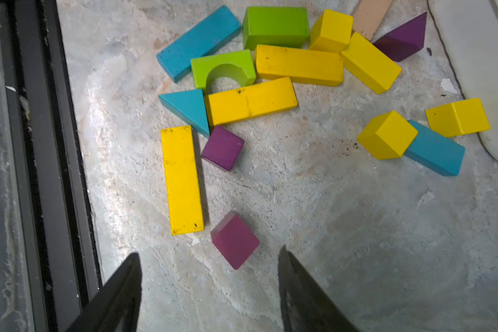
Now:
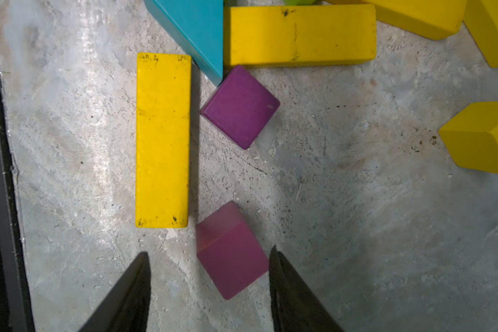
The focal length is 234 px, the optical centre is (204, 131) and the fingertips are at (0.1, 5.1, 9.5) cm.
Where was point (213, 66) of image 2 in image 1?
[203, 128]
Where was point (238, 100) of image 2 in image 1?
[220, 144]
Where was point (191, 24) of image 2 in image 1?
[187, 109]
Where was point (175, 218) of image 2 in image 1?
[196, 224]
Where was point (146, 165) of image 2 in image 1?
[173, 193]
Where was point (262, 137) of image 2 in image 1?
[242, 165]
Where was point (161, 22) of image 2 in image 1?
[170, 110]
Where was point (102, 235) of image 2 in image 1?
[150, 249]
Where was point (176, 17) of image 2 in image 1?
[178, 106]
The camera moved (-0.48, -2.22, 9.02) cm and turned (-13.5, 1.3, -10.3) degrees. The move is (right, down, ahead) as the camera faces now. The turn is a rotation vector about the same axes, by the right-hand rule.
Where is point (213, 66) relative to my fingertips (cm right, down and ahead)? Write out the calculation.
In image 1: (203, 128)
Lens distortion: small, but non-square pixels can throw off triangulation
Depth by eye ≈ 12.2 cm
Right of the camera ≈ 0.5 cm
Down from the camera ≈ -3.2 cm
Offset = (right, down, depth) - fingertips = (0.5, -3.2, 12.2) - (0.1, 5.1, 9.5) = (0.4, -8.3, 2.7) cm
Between the fingers? no
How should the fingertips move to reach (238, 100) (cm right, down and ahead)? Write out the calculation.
In image 1: (220, 144)
Lens distortion: small, but non-square pixels can throw off triangulation
Depth by eye ≈ 12.1 cm
Right of the camera = (x - centre x) * depth / focal length = (238 - 204) * 12.1 / 234 = 1.8 cm
Down from the camera = (y - centre y) * depth / focal length = (100 - 131) * 12.1 / 234 = -1.6 cm
Offset = (right, down, depth) - fingertips = (1.8, -1.6, 12.1) - (0.1, 5.1, 9.5) = (1.7, -6.7, 2.6) cm
Between the fingers? no
